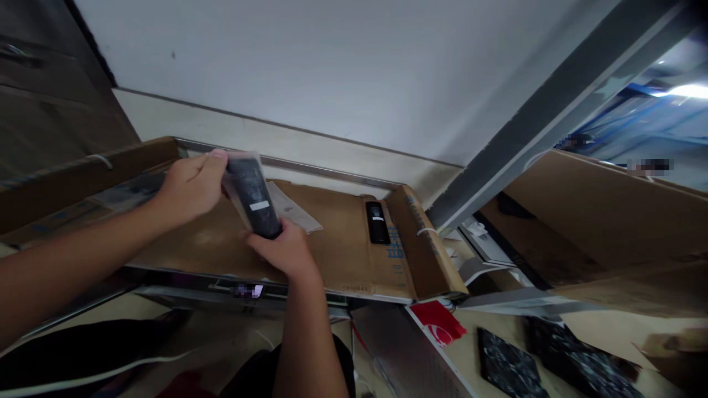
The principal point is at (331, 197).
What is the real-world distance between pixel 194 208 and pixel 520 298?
1.241 meters

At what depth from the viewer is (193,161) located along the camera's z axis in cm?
19.7

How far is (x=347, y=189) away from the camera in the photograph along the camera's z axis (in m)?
0.526

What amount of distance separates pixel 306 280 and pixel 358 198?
336mm

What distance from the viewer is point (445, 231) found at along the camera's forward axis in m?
0.387

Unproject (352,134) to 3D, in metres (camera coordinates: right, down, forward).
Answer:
(0.050, -0.197, 0.408)

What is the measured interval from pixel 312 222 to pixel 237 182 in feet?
0.644

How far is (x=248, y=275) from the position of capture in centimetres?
28.1

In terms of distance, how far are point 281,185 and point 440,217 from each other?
0.411 meters

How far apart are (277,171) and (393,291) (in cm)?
43.9

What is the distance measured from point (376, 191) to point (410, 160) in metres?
0.148

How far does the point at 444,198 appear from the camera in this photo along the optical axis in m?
0.370

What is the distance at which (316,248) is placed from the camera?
0.340 metres

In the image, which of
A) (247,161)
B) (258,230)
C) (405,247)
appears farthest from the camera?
(405,247)

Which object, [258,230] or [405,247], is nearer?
[258,230]

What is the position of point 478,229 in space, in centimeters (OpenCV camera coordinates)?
(36.4, 10.4, 43.0)

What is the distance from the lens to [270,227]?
0.273 meters

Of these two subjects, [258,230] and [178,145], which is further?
[178,145]

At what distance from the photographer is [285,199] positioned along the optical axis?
0.438 m

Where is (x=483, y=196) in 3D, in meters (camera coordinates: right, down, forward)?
(0.282, -0.002, 0.322)

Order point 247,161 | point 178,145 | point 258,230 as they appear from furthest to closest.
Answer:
point 178,145
point 258,230
point 247,161

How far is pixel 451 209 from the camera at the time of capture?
14.00 inches

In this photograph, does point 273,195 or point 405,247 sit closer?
point 405,247
